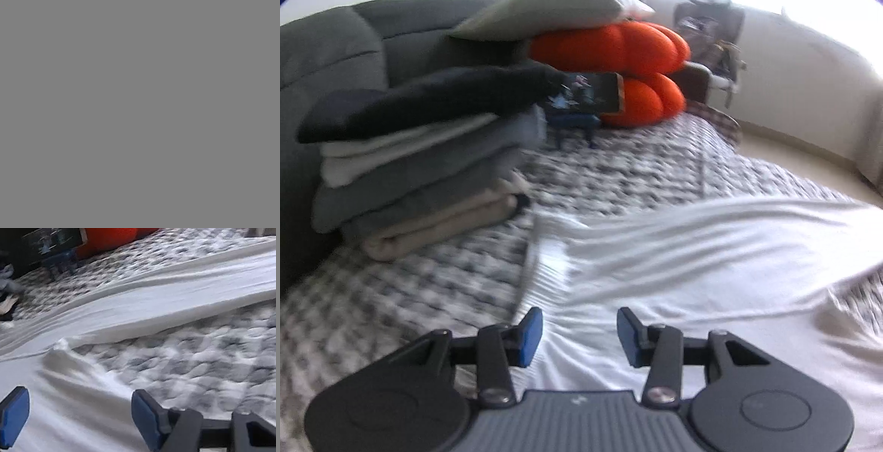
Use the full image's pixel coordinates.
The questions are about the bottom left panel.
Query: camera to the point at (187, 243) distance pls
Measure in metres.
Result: That's 0.44 metres.
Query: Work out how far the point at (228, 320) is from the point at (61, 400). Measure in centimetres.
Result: Approximately 16 centimetres.
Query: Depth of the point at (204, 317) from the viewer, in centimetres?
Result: The depth is 26 centimetres.
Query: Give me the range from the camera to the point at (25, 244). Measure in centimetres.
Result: About 63 centimetres from the camera.
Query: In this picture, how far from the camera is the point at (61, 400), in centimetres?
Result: Its depth is about 22 centimetres.
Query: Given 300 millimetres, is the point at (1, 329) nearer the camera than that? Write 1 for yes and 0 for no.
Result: 0
